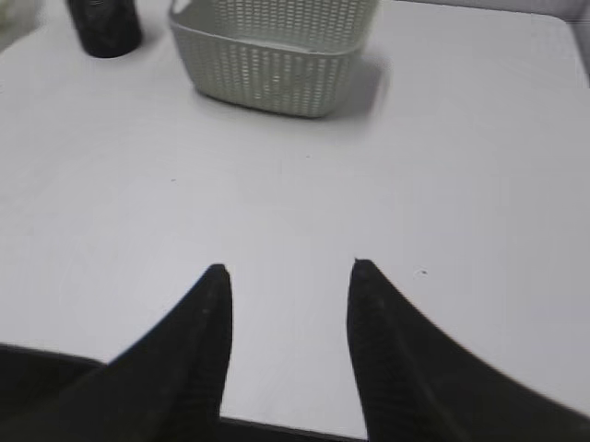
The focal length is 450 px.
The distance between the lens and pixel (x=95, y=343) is 341 mm.
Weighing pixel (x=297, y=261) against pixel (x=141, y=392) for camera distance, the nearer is pixel (x=141, y=392).
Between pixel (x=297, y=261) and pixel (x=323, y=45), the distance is 307 mm.
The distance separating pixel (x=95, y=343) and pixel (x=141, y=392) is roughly 314 mm.
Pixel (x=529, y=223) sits 409 mm from the camera.
